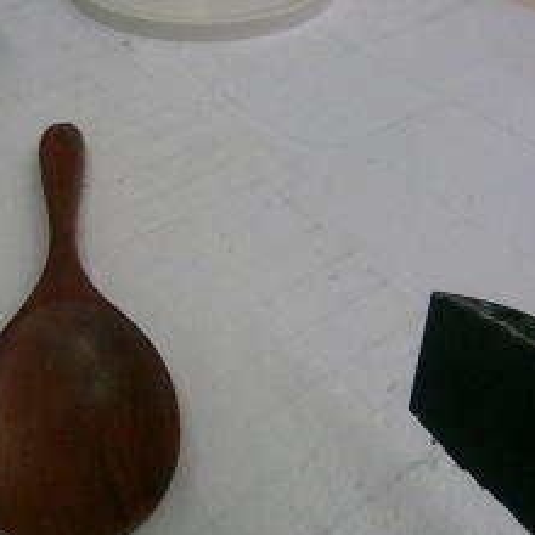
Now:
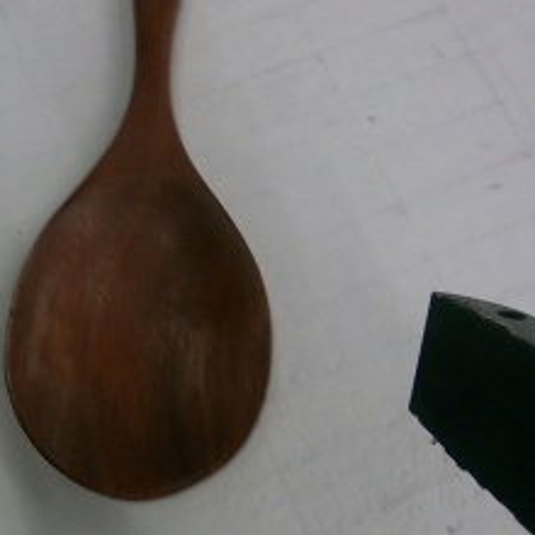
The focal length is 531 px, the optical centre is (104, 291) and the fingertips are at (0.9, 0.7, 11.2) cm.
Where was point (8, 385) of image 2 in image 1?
out of view
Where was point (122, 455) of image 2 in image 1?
[66, 519]
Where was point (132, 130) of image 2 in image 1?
[50, 274]
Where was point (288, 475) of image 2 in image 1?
[223, 525]
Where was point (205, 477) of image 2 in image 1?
[140, 526]
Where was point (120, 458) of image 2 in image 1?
[64, 522]
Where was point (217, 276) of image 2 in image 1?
[128, 365]
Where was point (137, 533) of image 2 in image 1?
out of view
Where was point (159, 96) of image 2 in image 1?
[69, 252]
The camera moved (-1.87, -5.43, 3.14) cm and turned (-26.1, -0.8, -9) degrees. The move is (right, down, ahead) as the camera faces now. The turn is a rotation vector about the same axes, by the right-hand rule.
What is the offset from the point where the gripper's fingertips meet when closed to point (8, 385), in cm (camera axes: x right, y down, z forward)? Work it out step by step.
Match in image 1: out of view, so can't triangulate
Depth by eye ≈ 14.5 cm
Right of the camera = (x - centre x) · depth / focal length = (8 - 104) · 14.5 / 531 = -2.6 cm
Down from the camera = (y - centre y) · depth / focal length = (385 - 291) · 14.5 / 531 = 2.6 cm
Offset = (right, down, depth) - fingertips = (-2.6, 2.6, 14.5) - (0.9, 0.7, 11.2) = (-3.5, 1.9, 3.3) cm
Is that point where the fingertips would close? no
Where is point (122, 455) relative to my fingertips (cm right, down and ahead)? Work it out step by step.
Match in image 1: (66, 519)
Lens distortion: small
With the camera's turn undone = (66, 519) rotated by (26.1, 0.8, 9) degrees = (62, 258)
Parallax in y = 258 - 455 = -197 px
Pixels from centre = 258 - 291 = -33 px
Depth = (focal length · move down - pixels from centre · move ahead) / parallax = (531 · (-5.43) - (-33) · 3.14) / (-197) = (-2883.33 - (-103.62)) / (-197) = -2779.71 / (-197) = 14.1 cm
Right of the camera = (x - centre x) · depth / focal length = (122 - 104) · 14.1 / 531 = 0.5 cm
Down from the camera = (y - centre y) · depth / focal length = (455 - 291) · 14.1 / 531 = 4.4 cm
Offset = (right, down, depth) - fingertips = (0.5, 4.4, 14.1) - (0.9, 0.7, 11.2) = (-0.4, 3.7, 2.9) cm
Is that point where the fingertips would close? no
